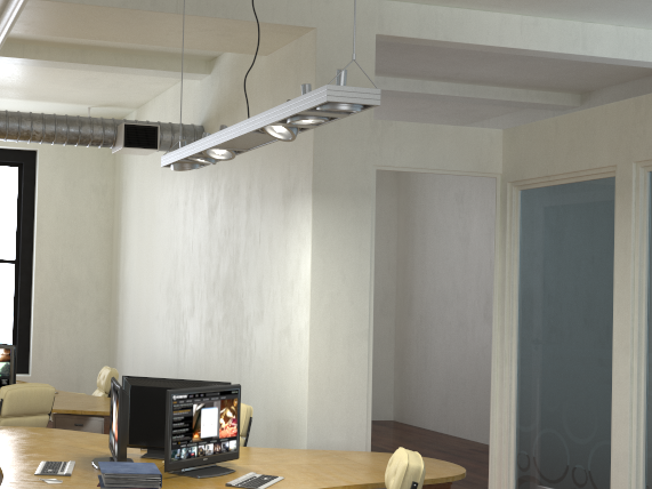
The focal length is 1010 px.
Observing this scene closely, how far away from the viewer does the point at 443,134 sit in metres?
9.09

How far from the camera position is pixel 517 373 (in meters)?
9.13

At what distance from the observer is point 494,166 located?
30.5ft

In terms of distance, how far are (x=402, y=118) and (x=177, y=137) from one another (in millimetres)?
4541

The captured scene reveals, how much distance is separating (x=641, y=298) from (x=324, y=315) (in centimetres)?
233

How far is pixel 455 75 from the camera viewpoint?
39.2 feet

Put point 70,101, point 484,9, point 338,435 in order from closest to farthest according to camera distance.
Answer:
point 338,435, point 484,9, point 70,101

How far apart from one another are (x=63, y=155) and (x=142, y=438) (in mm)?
8323

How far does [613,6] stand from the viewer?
9.28 m

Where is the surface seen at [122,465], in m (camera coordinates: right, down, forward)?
(-1.07, 1.18, 5.27)

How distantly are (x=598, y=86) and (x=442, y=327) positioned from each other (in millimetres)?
4433

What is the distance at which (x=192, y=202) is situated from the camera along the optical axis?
1140 centimetres

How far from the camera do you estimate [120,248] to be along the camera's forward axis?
47.0 ft

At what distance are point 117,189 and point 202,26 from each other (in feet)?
21.5

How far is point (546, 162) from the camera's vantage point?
28.9ft

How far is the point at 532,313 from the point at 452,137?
163cm

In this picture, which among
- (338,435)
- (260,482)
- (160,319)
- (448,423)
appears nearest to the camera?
(260,482)

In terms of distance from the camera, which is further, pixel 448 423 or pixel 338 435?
pixel 448 423

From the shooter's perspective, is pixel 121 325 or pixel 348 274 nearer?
pixel 348 274

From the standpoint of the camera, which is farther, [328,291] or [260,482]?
[328,291]

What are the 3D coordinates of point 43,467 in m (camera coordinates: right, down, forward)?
(-1.77, 1.43, 6.22)

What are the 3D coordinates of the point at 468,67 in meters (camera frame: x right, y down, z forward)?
(1.49, -1.91, 11.55)

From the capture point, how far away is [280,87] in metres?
9.25
